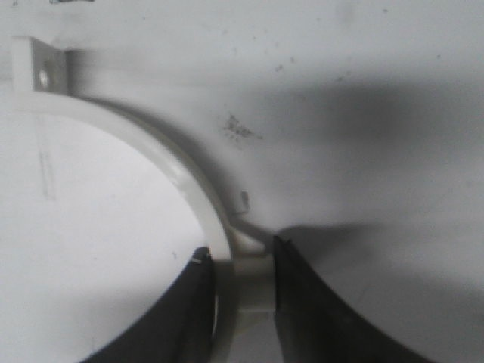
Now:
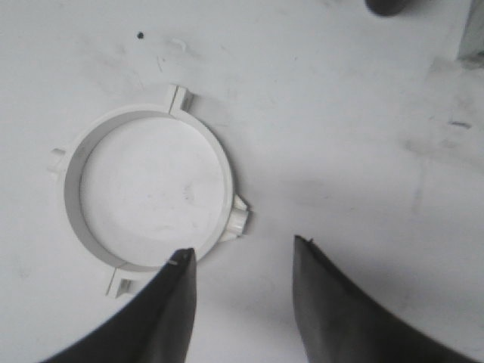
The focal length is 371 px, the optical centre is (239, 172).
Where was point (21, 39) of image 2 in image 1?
out of view
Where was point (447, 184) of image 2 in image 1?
[89, 126]
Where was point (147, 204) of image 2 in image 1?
out of view
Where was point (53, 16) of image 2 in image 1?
out of view
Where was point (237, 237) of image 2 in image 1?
out of view
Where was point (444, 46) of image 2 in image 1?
out of view
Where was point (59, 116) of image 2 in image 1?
out of view
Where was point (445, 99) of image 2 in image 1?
out of view
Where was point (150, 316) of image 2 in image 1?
on the gripper
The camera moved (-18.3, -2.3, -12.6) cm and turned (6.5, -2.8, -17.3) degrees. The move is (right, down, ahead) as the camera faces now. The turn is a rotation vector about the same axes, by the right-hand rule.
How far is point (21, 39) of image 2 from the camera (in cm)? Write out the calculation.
Match in image 1: out of view, so can't triangulate
Depth ≈ 28.2 cm
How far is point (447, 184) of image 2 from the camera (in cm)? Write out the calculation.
Match in image 1: (89, 126)
Lens distortion: small
With the camera's turn undone = (89, 126) rotated by (-6.5, 2.8, 17.3) degrees = (125, 130)
Parallax in x = 125 - 447 = -322 px
Pixels from centre = 125 - 239 = -114 px
Depth = (focal length × move right - pixels from centre × move ahead) / parallax = (371 × (-18.3) - (-114) × (-12.6)) / (-322) = (-6789.3 - 1436.4) / (-322) = -8225.7 / (-322) = 25.5 cm
